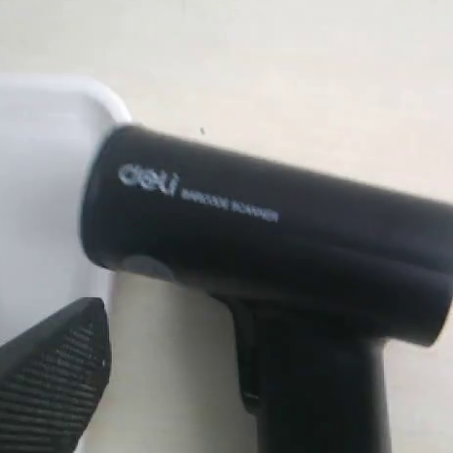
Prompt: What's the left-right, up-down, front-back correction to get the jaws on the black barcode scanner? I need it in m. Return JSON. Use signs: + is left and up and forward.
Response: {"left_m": -0.007, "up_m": 0.014, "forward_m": 0.009}

